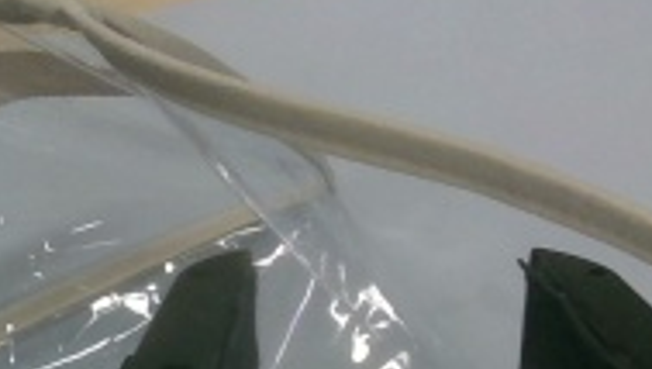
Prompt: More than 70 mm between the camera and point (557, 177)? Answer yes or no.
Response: yes

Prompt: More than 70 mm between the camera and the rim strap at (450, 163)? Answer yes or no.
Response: yes

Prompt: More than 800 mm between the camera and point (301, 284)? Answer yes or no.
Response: no

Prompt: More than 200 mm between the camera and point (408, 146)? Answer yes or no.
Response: no

